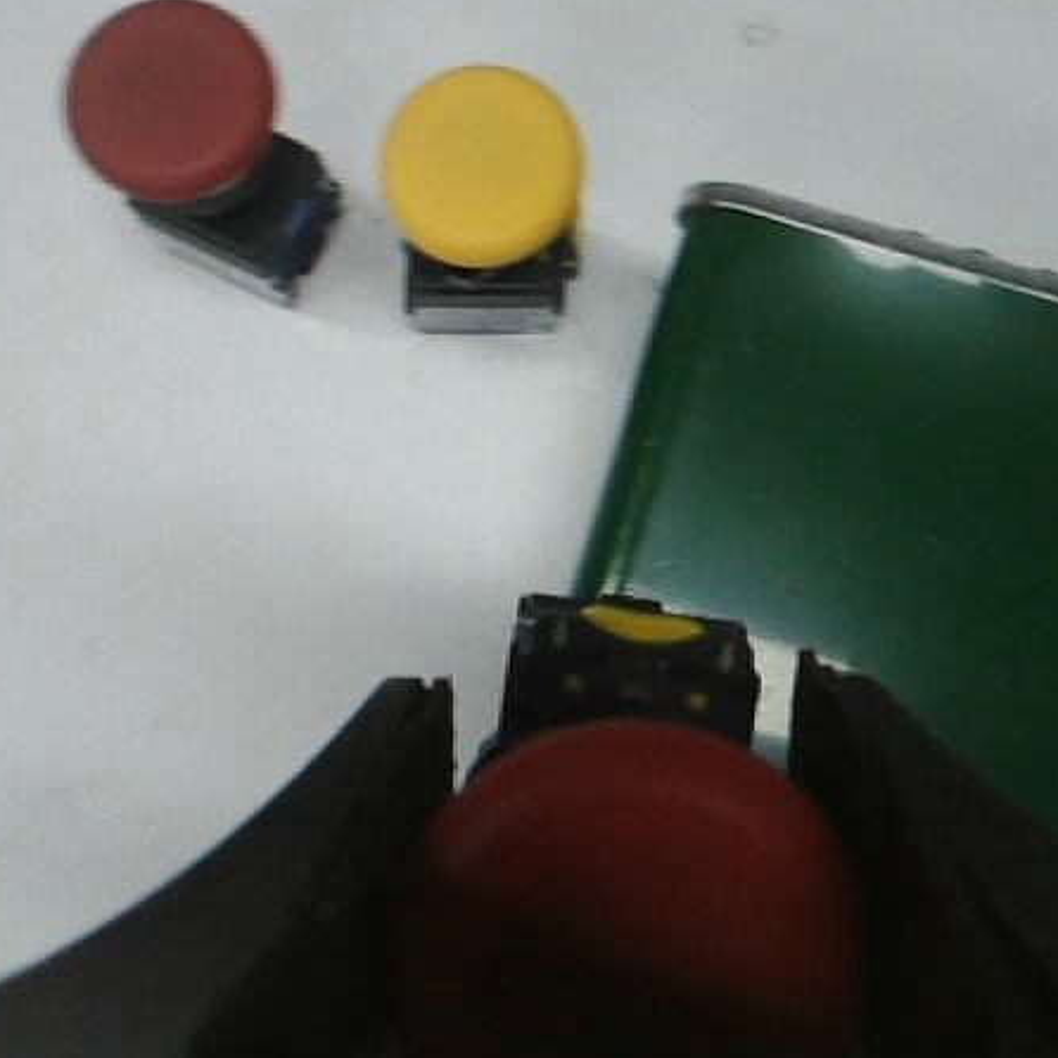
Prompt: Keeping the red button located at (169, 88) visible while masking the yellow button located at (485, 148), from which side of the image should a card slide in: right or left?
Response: Right.

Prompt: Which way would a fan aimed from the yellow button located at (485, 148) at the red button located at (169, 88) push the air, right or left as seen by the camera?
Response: Left.

